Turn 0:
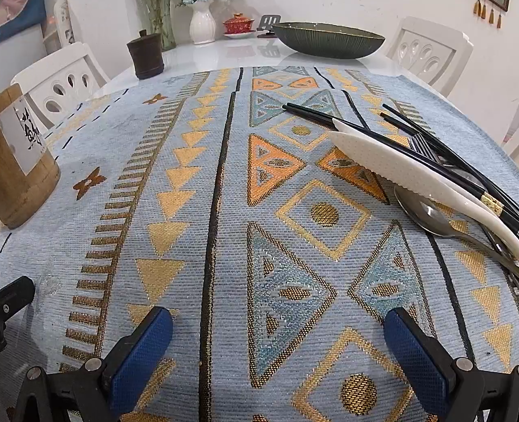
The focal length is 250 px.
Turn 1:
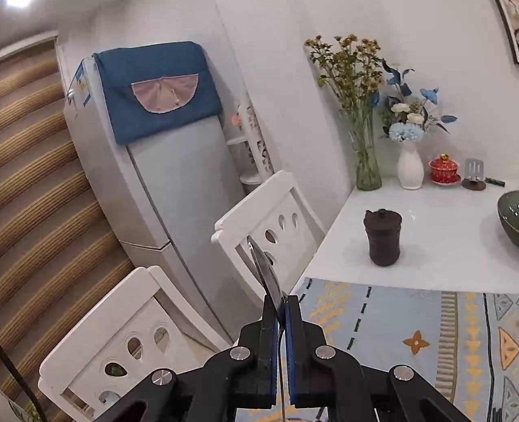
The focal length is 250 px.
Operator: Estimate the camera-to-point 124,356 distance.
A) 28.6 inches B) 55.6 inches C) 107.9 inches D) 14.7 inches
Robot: D
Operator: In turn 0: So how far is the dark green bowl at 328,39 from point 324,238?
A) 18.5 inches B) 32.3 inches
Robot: A
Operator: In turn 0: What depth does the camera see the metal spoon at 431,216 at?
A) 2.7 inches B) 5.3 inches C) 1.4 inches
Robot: B
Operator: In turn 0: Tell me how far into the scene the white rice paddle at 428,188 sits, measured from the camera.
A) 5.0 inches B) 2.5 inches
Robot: A
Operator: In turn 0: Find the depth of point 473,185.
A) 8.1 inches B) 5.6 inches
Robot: B
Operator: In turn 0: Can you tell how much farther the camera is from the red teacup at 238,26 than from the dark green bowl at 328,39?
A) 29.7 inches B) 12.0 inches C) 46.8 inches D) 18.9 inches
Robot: B
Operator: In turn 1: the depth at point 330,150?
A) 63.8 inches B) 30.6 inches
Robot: B
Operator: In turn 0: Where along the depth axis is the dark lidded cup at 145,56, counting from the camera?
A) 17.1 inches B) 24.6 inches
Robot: A
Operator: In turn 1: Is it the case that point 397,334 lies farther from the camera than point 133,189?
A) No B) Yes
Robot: A
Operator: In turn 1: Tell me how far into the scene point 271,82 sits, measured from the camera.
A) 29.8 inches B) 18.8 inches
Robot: A
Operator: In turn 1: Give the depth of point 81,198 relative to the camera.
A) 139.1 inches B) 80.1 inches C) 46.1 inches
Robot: C
